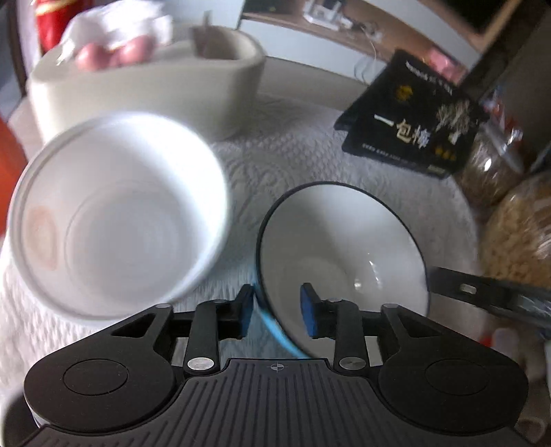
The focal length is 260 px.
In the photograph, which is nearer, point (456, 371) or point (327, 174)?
point (456, 371)

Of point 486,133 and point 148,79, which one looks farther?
point 486,133

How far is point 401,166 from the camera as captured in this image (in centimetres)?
36.2

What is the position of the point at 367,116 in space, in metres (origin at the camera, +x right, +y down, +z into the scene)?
(0.116, -0.143, 0.298)

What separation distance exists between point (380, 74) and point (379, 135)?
89mm

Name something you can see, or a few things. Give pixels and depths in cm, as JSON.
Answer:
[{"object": "beige container", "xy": [155, 89], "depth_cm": 18.2}, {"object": "dark-rimmed white bowl", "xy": [344, 254], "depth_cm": 20.3}, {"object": "textured white cloth", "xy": [293, 162], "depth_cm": 29.7}, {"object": "black box", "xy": [410, 117], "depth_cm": 29.8}, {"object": "blurred plain white bowl", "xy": [117, 220], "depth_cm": 19.6}]

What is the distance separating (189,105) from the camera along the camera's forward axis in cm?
21.2

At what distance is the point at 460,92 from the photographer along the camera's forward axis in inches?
10.42

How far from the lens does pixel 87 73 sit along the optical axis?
0.449 ft

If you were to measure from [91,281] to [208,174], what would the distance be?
5.15 inches

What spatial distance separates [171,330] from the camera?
8.4cm

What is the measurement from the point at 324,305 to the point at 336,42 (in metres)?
1.644

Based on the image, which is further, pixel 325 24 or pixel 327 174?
pixel 325 24

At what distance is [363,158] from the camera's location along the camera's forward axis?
350mm

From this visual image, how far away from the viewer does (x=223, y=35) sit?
235 millimetres

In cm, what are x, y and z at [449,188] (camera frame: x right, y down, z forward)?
(31.4, -7.1, 39.3)

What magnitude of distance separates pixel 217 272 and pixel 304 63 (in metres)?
1.562

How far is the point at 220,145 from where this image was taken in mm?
275
